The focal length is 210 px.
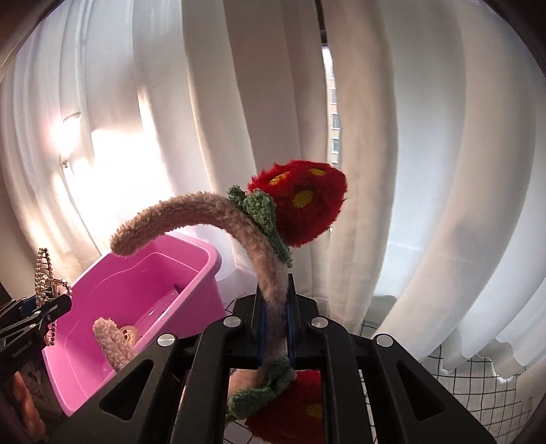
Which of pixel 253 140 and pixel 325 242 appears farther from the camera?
pixel 325 242

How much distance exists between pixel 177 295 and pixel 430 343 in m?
0.524

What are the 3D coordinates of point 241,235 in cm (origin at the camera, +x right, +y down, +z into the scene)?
(-1.5, 0.1, 9.3)

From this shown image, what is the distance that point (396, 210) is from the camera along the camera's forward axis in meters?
0.229

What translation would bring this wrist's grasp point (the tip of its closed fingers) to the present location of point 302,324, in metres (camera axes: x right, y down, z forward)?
(0.011, 0.001, -0.049)

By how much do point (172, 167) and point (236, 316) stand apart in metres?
0.275

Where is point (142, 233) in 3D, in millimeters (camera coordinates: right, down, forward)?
(-64, 0, 88)

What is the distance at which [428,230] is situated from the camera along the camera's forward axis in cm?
21.5

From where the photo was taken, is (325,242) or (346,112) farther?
(325,242)

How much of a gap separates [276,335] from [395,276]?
271 millimetres

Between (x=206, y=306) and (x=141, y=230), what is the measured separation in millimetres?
251

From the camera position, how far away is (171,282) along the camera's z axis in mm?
462

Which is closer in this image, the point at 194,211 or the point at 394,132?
the point at 194,211

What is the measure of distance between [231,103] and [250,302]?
21.7 centimetres

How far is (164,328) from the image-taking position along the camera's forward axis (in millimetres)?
204

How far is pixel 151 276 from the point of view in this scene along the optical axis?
1.392ft

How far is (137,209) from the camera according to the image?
435 millimetres

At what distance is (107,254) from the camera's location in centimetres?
32.5

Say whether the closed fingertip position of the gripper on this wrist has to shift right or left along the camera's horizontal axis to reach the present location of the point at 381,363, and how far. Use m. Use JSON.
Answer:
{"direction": "right", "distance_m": 0.034}

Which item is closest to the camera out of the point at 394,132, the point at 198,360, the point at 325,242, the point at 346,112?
the point at 198,360

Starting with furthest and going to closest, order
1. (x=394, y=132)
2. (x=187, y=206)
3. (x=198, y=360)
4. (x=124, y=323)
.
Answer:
1. (x=124, y=323)
2. (x=394, y=132)
3. (x=187, y=206)
4. (x=198, y=360)

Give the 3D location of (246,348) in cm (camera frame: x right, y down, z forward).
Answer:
(-1.0, 4.2, 6.7)

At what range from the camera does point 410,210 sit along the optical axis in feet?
0.717

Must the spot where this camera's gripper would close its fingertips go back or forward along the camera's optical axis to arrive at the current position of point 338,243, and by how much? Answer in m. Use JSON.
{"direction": "forward", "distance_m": 0.113}

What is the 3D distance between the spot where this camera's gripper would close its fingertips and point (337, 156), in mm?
147

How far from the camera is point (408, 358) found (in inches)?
2.08

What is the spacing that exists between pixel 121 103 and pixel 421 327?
636mm
